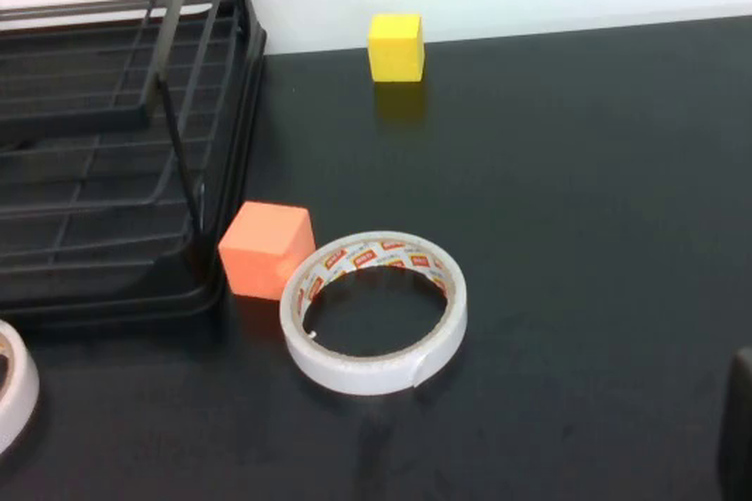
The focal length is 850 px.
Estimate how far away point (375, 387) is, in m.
0.407
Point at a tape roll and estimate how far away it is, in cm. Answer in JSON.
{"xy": [399, 370], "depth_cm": 40.4}
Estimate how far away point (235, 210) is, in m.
0.510
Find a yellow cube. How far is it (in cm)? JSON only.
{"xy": [396, 33], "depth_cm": 60.2}
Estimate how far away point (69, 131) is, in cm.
37.3
